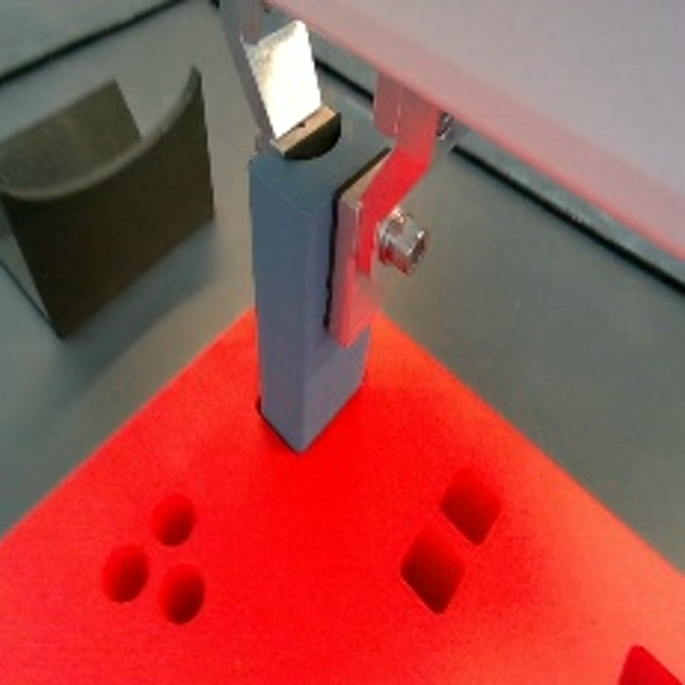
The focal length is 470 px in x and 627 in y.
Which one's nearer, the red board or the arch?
the red board
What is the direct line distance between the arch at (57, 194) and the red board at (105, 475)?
0.121 meters
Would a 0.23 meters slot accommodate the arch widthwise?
yes
